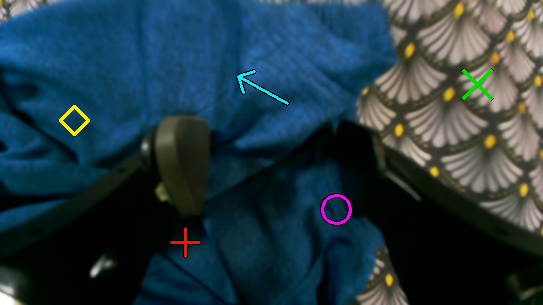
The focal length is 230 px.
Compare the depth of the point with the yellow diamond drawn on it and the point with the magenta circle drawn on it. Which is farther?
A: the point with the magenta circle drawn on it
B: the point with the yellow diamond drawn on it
B
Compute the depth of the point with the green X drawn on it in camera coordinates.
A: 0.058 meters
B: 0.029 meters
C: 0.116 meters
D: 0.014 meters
C
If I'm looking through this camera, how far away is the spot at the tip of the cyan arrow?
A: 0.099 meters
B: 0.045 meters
A
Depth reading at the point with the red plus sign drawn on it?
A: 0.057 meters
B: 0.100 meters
B
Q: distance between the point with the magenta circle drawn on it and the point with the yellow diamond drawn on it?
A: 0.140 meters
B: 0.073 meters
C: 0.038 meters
A
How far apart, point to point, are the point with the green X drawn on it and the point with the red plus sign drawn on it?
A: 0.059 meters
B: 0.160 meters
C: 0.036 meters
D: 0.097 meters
B
